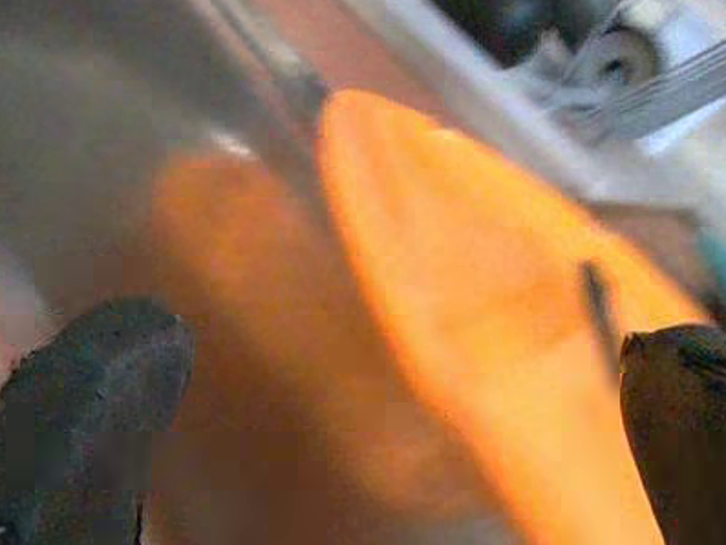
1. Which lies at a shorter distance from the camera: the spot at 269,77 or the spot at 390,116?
The spot at 390,116
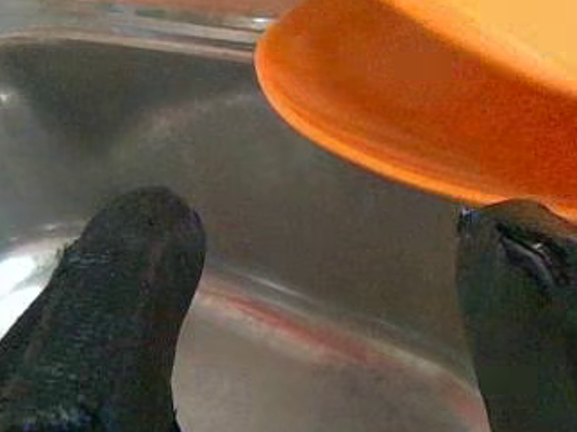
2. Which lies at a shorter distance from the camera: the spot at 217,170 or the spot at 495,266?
The spot at 495,266
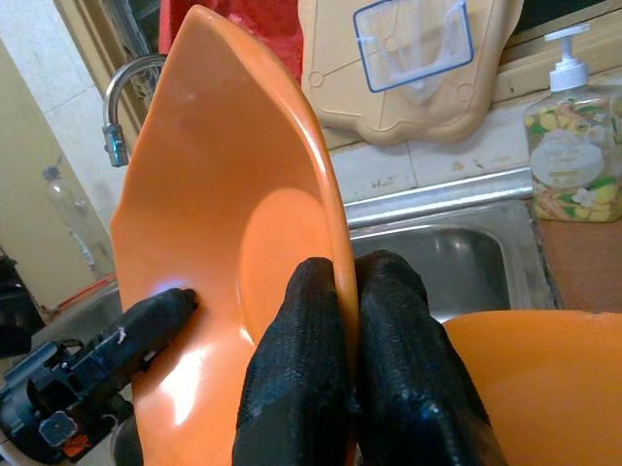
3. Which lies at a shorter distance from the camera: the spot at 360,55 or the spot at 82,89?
The spot at 360,55
